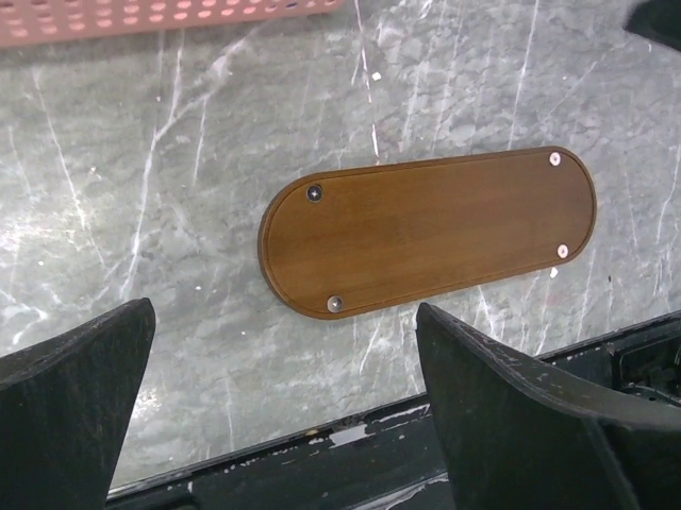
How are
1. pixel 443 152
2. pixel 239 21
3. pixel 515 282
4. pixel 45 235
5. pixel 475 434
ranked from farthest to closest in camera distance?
1. pixel 515 282
2. pixel 443 152
3. pixel 239 21
4. pixel 45 235
5. pixel 475 434

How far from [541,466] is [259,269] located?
0.857 feet

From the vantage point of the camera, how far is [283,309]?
328 mm

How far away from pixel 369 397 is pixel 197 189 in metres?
0.204

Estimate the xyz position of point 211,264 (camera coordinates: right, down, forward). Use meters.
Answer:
(-0.088, 0.006, 0.305)

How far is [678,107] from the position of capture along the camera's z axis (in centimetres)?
52.0

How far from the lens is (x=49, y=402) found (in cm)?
8.4

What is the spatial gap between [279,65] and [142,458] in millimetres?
283

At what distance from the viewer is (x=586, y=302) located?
463 mm

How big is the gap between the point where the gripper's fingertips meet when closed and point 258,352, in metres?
0.184

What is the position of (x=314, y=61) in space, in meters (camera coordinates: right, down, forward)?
(-0.020, -0.142, 0.335)

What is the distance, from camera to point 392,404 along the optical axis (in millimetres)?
370

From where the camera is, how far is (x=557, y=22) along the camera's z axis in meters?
0.441

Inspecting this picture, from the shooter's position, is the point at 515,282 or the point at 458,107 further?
the point at 515,282

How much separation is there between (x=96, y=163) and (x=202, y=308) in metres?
0.114

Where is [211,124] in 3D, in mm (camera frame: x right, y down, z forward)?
(-87, -88, 303)

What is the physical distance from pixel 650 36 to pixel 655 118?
1.114 feet

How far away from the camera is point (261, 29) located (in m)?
0.317

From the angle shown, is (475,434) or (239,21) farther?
(239,21)

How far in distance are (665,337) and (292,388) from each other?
41.2cm

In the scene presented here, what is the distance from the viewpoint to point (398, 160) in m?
0.368

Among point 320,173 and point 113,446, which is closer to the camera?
point 113,446

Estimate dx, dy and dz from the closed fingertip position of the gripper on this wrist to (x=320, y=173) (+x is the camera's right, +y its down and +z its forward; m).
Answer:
(0.005, -0.073, 0.161)

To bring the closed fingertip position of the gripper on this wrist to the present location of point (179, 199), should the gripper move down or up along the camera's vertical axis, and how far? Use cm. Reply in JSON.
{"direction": "up", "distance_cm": 5.5}

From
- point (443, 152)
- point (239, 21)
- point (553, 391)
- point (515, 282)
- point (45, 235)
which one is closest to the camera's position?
point (553, 391)

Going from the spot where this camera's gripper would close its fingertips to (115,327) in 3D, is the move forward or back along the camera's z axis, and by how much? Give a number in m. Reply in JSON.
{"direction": "back", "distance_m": 0.033}

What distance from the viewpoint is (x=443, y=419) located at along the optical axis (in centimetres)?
12.3
